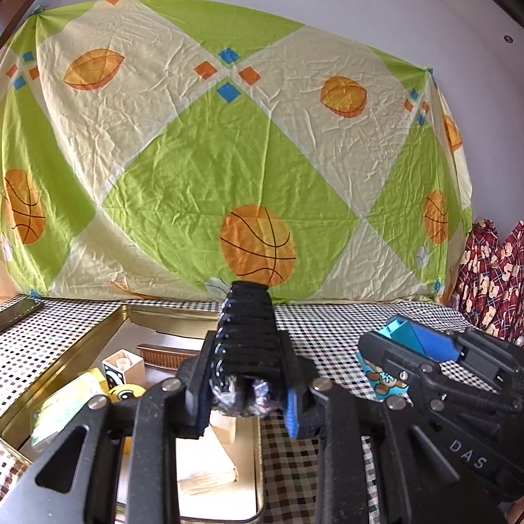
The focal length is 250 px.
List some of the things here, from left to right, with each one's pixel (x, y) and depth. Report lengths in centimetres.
1. yellow round toy: [121, 392]; 18.0 cm
2. brown comb: [156, 356]; 26.3 cm

